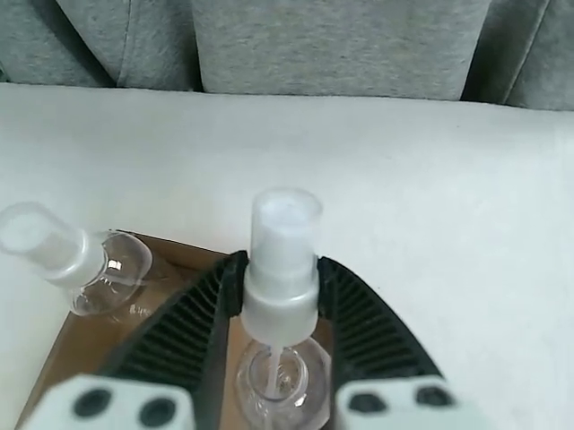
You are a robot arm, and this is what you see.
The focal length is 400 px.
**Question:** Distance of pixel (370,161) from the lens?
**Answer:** 28.7 cm

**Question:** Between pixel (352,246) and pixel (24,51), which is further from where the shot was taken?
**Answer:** Pixel (24,51)

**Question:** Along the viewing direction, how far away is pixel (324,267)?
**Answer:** 12.8 cm

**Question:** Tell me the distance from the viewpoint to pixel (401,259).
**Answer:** 25.8 cm

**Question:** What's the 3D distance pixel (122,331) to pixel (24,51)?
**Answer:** 25.3 cm

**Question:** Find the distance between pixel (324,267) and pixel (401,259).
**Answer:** 14.3 cm

